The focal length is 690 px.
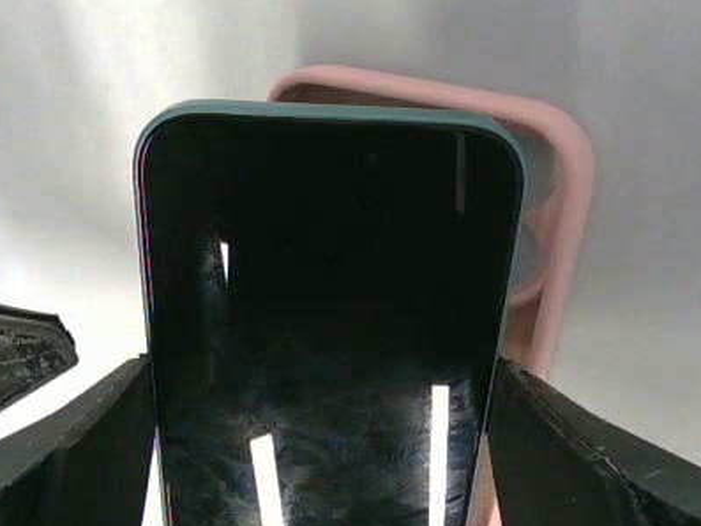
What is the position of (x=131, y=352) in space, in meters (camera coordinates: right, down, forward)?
(-0.077, 0.031, 0.239)

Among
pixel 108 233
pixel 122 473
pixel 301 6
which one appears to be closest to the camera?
pixel 122 473

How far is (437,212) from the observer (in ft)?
0.41

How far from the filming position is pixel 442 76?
0.15 m

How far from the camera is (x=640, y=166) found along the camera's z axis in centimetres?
13.3

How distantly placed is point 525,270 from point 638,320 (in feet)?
0.08

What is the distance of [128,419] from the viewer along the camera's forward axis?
4.75 inches

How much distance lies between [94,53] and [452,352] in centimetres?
13.8

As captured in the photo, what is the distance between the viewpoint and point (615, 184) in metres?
0.14

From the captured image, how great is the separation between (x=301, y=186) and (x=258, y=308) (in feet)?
0.08

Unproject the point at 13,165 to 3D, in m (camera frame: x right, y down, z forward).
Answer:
(-0.118, -0.034, 0.239)

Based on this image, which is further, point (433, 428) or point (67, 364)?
point (67, 364)

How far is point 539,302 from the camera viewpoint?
152mm

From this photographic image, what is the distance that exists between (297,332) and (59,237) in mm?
140

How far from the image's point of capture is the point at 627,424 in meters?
0.15

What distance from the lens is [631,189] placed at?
0.14 m

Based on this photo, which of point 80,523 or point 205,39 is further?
point 205,39

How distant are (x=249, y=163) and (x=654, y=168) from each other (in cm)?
7.5

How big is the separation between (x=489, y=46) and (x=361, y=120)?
37 millimetres

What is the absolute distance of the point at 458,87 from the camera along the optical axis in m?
0.15

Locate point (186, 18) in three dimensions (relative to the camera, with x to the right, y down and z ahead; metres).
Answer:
(-0.042, -0.063, 0.179)

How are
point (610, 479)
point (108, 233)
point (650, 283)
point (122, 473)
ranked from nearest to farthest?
point (610, 479), point (122, 473), point (650, 283), point (108, 233)
